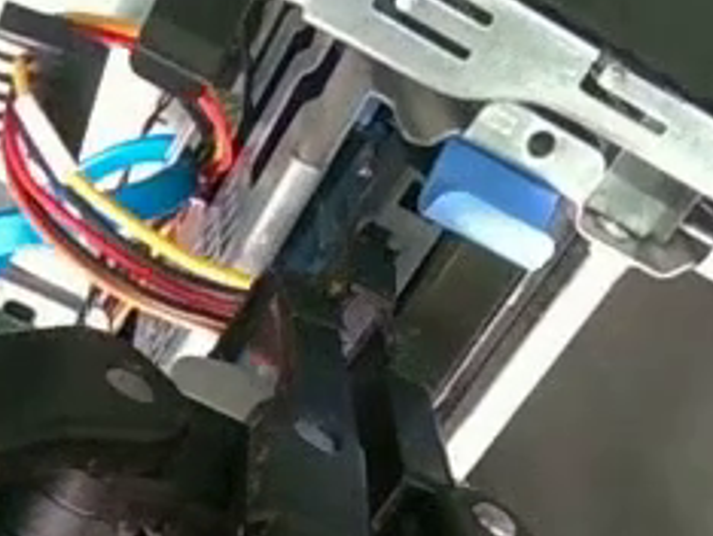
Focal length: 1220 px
In reality, the blue carrier at x=495, y=196 is 0.010m wide.
In the real world, the longest dimension of the blue carrier at x=495, y=196 is about 0.017m.
